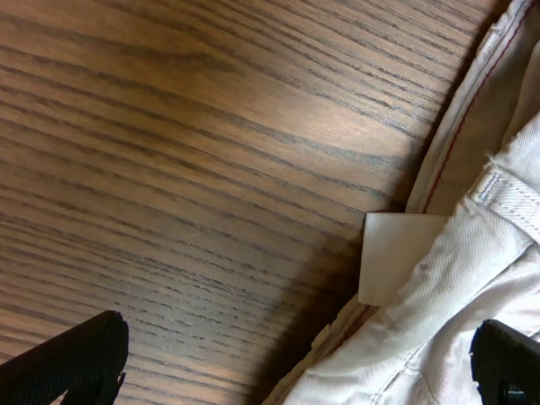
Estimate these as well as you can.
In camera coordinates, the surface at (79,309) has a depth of 16cm.
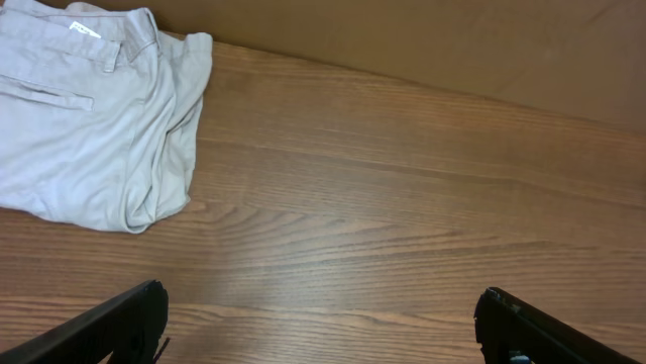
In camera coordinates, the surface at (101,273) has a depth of 37cm.
